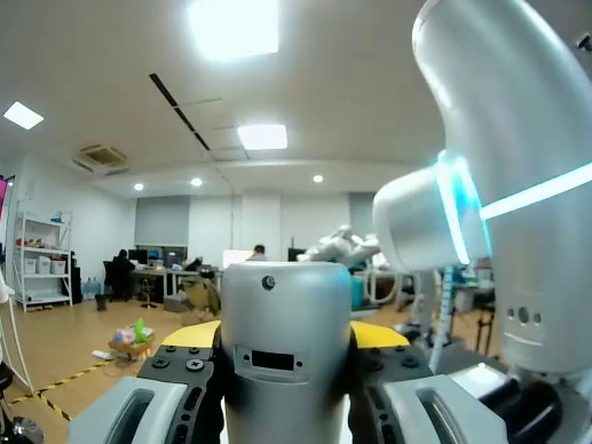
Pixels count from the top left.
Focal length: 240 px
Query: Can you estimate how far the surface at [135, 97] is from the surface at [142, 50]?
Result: 0.71 m
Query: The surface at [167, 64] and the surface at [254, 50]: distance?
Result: 0.79 m
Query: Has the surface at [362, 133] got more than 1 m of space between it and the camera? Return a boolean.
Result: true
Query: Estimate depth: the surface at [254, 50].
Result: 1.53 m
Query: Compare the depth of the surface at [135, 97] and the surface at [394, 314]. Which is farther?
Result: the surface at [394, 314]
